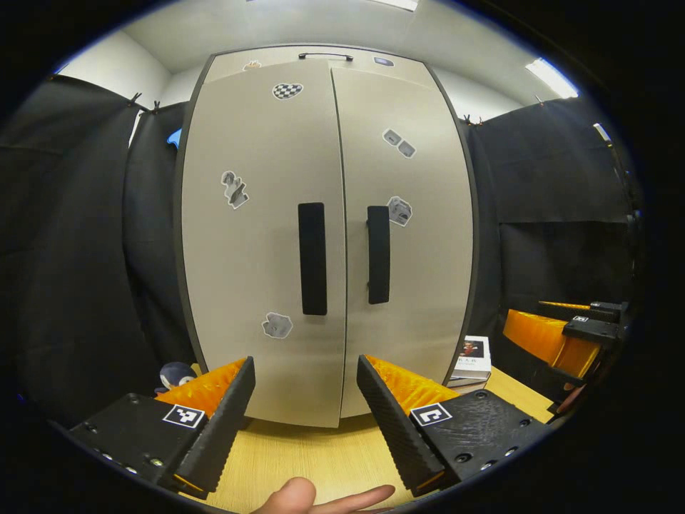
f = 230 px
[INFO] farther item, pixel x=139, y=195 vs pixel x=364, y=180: pixel x=139, y=195
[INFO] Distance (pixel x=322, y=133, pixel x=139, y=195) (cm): 85
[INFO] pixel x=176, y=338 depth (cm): 74
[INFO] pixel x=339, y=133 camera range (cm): 24
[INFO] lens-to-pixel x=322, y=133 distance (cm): 24
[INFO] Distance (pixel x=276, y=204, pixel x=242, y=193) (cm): 5
